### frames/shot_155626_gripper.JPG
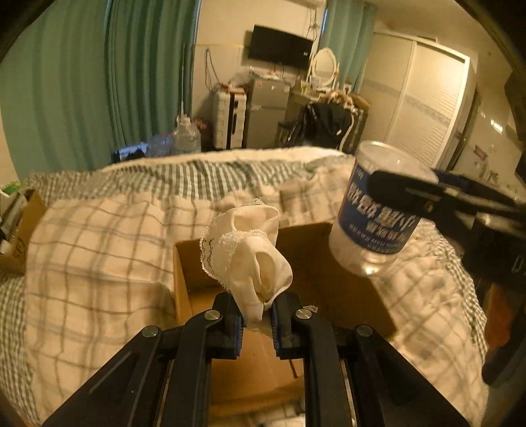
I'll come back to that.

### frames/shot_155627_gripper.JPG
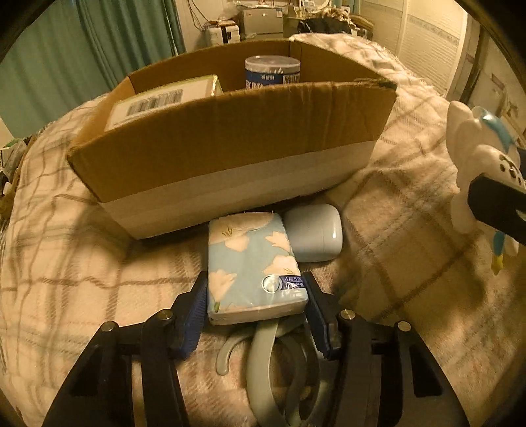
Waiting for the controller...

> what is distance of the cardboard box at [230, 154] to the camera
About 103 millimetres
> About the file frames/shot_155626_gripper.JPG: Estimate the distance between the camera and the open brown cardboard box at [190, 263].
About 247 millimetres
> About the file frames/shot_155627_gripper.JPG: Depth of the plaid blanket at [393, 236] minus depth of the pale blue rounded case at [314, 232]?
About -39 millimetres
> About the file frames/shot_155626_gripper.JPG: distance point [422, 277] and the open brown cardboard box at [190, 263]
About 372 millimetres
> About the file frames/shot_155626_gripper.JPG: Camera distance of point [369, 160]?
About 97 millimetres
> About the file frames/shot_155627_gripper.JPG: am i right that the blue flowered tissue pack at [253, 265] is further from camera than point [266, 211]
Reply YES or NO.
NO
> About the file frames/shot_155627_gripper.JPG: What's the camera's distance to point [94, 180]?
About 85 millimetres
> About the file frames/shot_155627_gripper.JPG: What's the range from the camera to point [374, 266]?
About 107 millimetres
